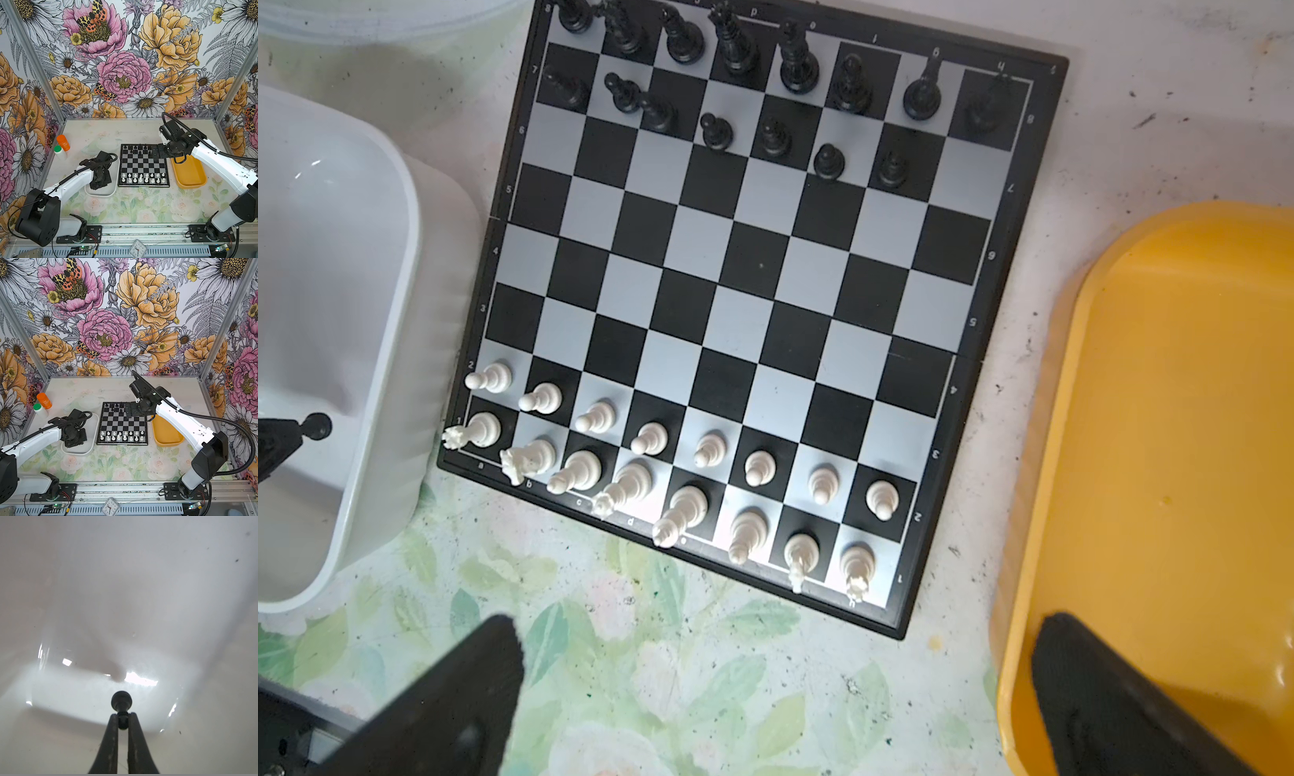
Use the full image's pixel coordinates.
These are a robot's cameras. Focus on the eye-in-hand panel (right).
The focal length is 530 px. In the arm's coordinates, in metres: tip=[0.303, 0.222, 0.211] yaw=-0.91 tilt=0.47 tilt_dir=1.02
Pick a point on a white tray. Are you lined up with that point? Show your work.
White tray: pixel (283, 113)
Going straight down, the gripper lands at: (835, 433)
Offset right in the picture ≈ -0.286 m
Offset up in the picture ≈ 0.158 m
Picture right, in the arm's axes = (cos(yaw), sin(yaw)) = (cos(-0.91), sin(-0.91)) = (0.614, -0.790)
Picture up, in the arm's axes = (-sin(yaw), cos(yaw)) = (0.790, 0.614)
Move = offset right × picture right + offset up × picture up = -0.286 × (0.614, -0.790) + 0.158 × (0.790, 0.614) = (-0.051, 0.323) m
New position = tip + move = (0.303, 0.222) + (-0.051, 0.323) = (0.252, 0.545) m
Length of the move = √((-0.051)² + 0.323²) = 0.327 m
Lined up (within 0.02 m)? 0.327 ≥ 0.02, so no
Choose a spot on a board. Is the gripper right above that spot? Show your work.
Board: pixel (747, 267)
Going straight down, the gripper lands at: (835, 433)
Offset right in the picture ≈ -0.047 m
Offset up in the picture ≈ 0.081 m
Picture right, in the arm's axes = (cos(yaw), sin(yaw)) = (cos(-0.91), sin(-0.91)) = (0.614, -0.790)
Picture up, in the arm's axes = (-sin(yaw), cos(yaw)) = (0.790, 0.614)
Move = offset right × picture right + offset up × picture up = -0.047 × (0.614, -0.790) + 0.081 × (0.790, 0.614) = (0.035, 0.087) m
New position = tip + move = (0.303, 0.222) + (0.035, 0.087) = (0.338, 0.309) m
Length of the move = √(0.035² + 0.087²) = 0.094 m
Lined up (within 0.02 m)? 0.094 ≥ 0.02, so no
